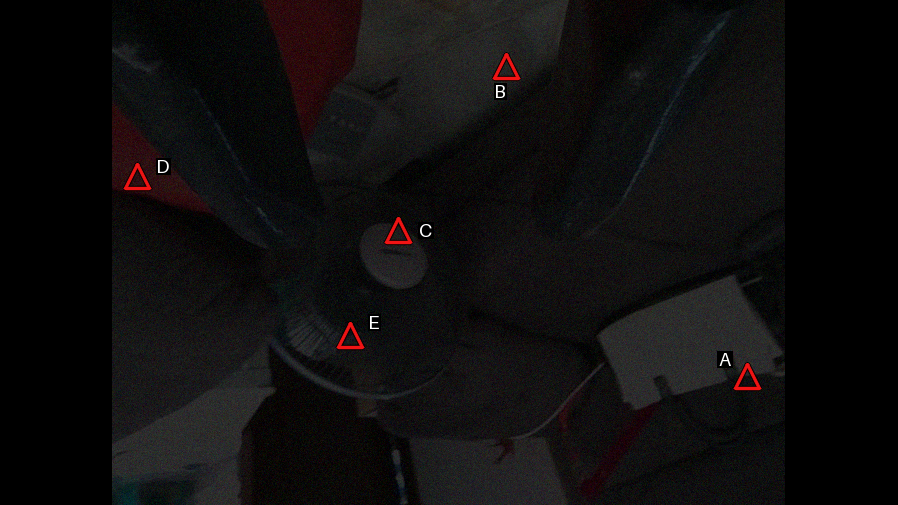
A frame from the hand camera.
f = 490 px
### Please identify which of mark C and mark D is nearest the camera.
mark D

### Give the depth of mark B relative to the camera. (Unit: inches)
approximately 37.8 inches

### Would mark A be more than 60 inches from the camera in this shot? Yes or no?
no

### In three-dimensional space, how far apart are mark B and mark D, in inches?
approximately 29.1 inches

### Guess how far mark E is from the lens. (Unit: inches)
approximately 25.5 inches

